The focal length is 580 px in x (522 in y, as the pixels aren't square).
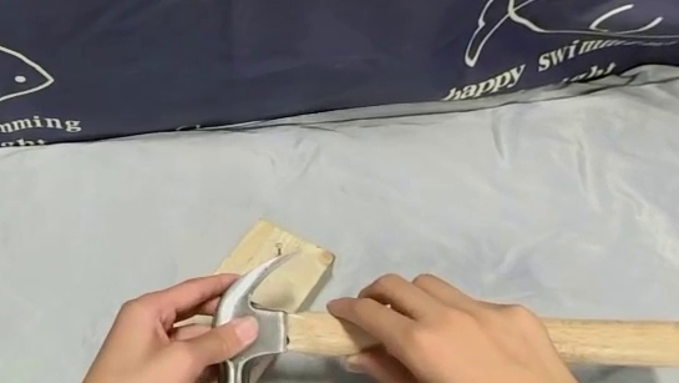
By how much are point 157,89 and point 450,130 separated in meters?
0.328

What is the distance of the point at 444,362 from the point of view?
33.9cm

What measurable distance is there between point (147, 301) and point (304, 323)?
0.109m

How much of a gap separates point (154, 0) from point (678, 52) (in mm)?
565

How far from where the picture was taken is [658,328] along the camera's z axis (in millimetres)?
479

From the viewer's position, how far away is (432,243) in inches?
23.42

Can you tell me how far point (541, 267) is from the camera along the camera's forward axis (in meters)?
0.595

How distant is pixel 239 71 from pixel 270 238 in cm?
17.0

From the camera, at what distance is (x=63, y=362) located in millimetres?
465

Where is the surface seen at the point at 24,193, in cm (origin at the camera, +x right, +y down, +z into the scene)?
(-33.0, 0.5, 56.1)

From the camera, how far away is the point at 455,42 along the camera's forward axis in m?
0.563

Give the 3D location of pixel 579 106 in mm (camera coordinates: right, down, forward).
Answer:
(254, -106, 720)

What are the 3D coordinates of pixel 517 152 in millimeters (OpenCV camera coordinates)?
(179, -47, 675)

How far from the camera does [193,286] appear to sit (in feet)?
1.277

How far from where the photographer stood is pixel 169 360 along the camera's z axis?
33.2 cm

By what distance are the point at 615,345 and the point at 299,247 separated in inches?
9.02

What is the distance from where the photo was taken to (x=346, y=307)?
39.5 centimetres
